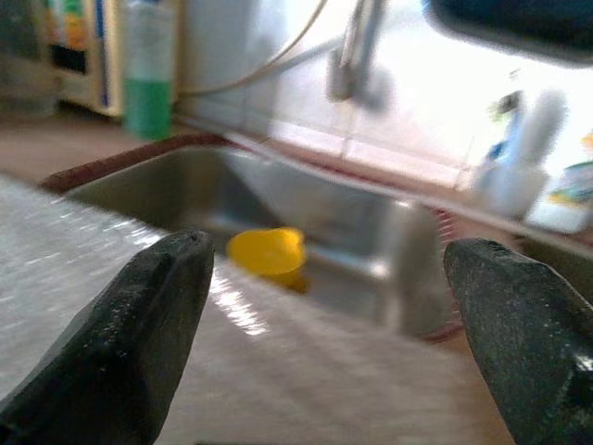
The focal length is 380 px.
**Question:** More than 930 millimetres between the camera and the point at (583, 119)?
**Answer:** Nope

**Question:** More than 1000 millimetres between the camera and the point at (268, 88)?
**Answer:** Nope

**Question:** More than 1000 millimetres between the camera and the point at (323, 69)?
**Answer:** Nope

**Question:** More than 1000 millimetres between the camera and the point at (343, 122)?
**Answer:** Nope

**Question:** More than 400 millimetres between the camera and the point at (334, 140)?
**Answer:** Yep

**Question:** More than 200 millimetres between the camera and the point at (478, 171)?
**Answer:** Yep

